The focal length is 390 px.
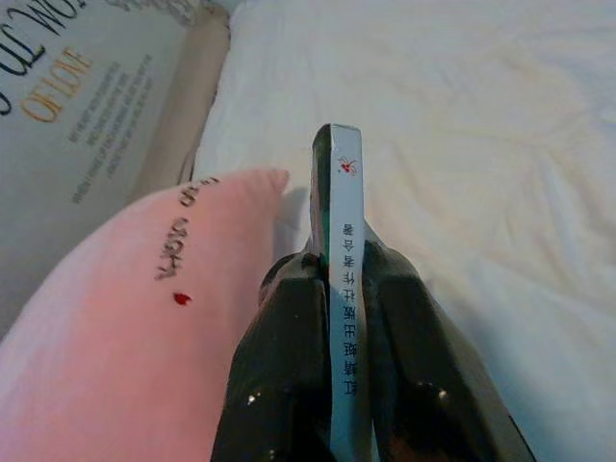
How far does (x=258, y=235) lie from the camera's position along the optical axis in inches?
13.04

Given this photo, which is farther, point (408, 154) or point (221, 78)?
point (221, 78)

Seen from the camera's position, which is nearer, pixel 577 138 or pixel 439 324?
pixel 439 324

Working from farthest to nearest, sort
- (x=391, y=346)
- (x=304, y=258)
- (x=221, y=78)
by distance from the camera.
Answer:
(x=221, y=78), (x=304, y=258), (x=391, y=346)

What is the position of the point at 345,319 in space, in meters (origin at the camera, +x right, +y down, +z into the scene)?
(0.007, 0.017, 0.075)

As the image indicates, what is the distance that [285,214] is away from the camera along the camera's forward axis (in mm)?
411

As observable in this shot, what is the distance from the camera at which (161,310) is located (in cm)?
24.2

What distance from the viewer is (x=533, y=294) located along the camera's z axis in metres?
0.22

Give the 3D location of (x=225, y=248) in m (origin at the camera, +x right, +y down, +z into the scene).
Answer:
(-0.061, 0.016, 0.295)

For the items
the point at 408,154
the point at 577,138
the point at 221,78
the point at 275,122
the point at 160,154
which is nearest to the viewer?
the point at 577,138

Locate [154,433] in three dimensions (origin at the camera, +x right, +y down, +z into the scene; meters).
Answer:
(-0.077, 0.104, 0.198)

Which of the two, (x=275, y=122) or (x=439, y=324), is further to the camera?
(x=275, y=122)

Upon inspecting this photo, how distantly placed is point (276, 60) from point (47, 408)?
2.087 ft

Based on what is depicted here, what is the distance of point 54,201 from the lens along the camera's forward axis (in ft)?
1.62

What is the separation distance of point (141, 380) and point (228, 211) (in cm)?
15.0

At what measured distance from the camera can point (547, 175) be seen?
25.9 centimetres

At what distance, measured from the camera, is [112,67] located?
685 mm

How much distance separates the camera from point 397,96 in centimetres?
41.4

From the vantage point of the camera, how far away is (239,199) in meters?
0.34

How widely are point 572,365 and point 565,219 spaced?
8.7 cm

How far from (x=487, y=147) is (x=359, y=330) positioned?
0.28 metres

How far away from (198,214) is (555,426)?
263 millimetres

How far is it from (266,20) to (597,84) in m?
0.77
